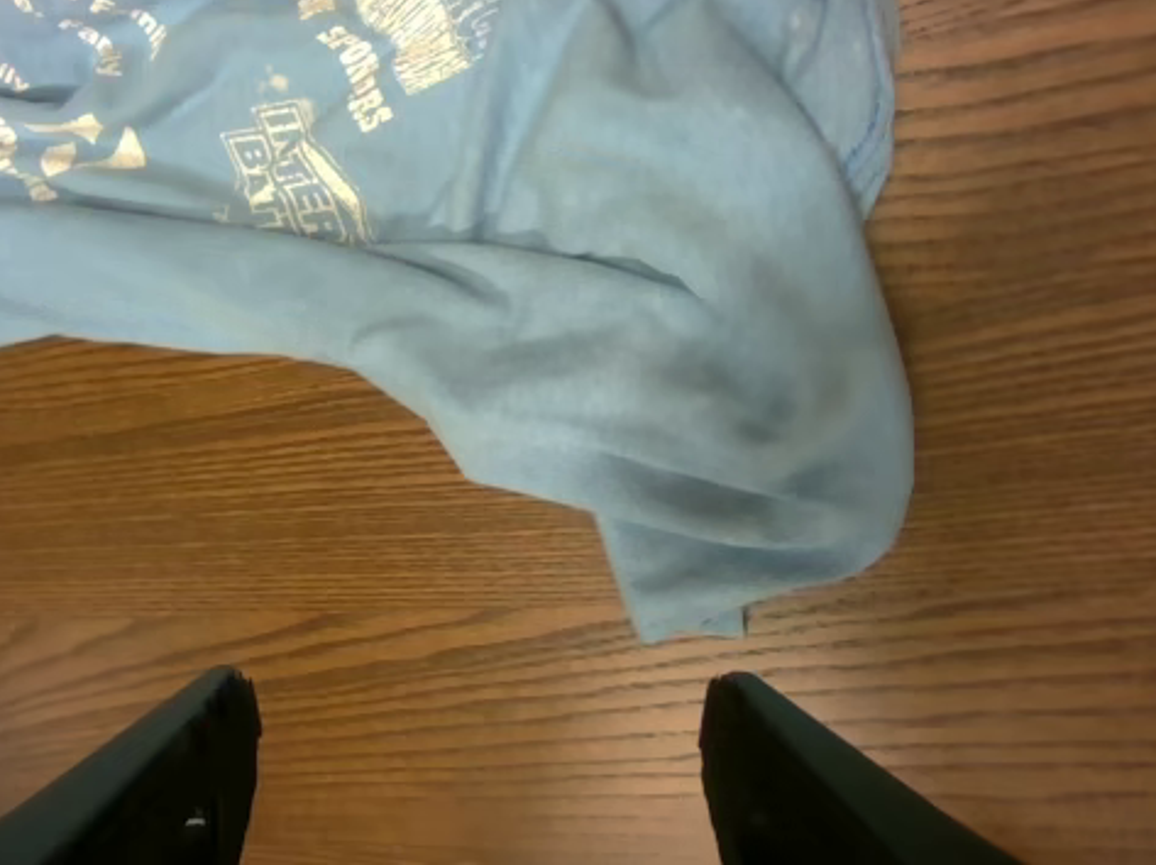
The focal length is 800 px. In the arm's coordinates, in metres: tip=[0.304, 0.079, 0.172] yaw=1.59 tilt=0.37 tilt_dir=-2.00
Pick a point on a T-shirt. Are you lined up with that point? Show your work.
T-shirt: pixel (502, 194)
Spot straight below the gripper: (649, 411)
Gap right in the picture ≈ -0.056 m
Gap up in the picture ≈ 0.061 m
Picture right, in the arm's axes = (cos(yaw), sin(yaw)) = (cos(1.59), sin(1.59)) = (-0.019, 1.000)
Picture up, in the arm's axes = (-sin(yaw), cos(yaw)) = (-1.000, -0.019)
Move = gap right × picture right + gap up × picture up = -0.056 × (-0.019, 1.000) + 0.061 × (-1.000, -0.019) = (-0.060, -0.057) m
New position = tip + move = (0.304, 0.079) + (-0.060, -0.057) = (0.244, 0.022) m
Distance to move = √((-0.060)² + (-0.057)²) = 0.083 m
Lined up (within 0.02 m)? 0.083 ≥ 0.02, so no
